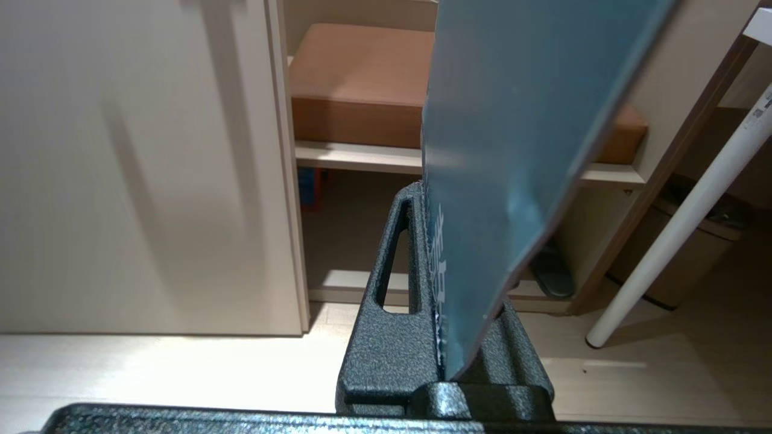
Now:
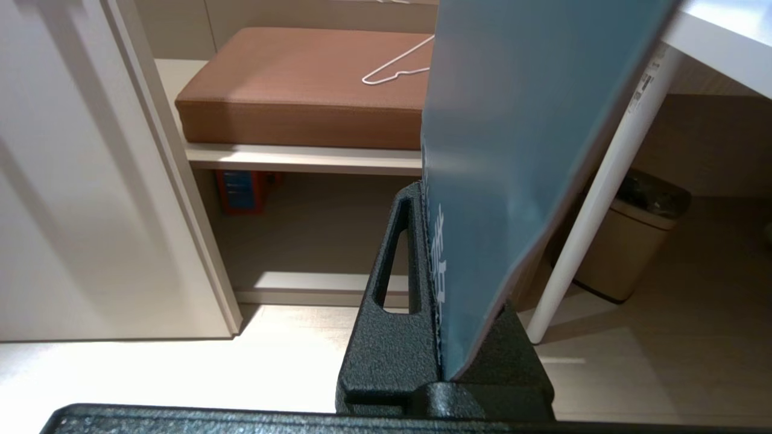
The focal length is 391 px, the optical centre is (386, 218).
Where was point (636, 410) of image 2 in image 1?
[700, 414]
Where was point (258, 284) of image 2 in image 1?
[325, 282]
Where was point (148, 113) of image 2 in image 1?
[279, 111]
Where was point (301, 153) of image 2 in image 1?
[398, 155]
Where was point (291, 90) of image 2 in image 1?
[391, 92]
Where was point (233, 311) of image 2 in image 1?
[306, 309]
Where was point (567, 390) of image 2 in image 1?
[628, 393]
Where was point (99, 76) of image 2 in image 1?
[241, 73]
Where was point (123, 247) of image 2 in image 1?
[219, 243]
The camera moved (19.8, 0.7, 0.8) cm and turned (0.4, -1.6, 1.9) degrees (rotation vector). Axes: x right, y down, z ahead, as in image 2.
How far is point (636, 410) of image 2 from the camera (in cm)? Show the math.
Match in image 1: (700, 414)
Lens distortion: small
Without the rotation = (700, 414) rotated by (-0.4, 1.6, -1.9) degrees = (726, 411)
Shift in x = 726 - 636 = 90 px
Pixels from centre = 726 - 386 = 340 px
Depth = (focal length × move right - pixels from centre × move ahead) / shift = (391 × 19.8 - 340 × 0.8) / 90 = (7741.8 - 272) / 90 = 7469.8 / 90 = 83.0 cm
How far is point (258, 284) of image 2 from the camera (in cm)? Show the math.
Match in image 1: (325, 282)
Lens distortion: small
Without the rotation = (325, 282) rotated by (-0.4, 1.6, -1.9) degrees = (338, 286)
Shift in x = 338 - 258 = 80 px
Pixels from centre = 338 - 386 = -48 px
Depth = (focal length × move right - pixels from centre × move ahead) / shift = (391 × 19.8 - (-48) × 0.8) / 80 = (7741.8 - (-38.4)) / 80 = 7780.2 / 80 = 97.3 cm
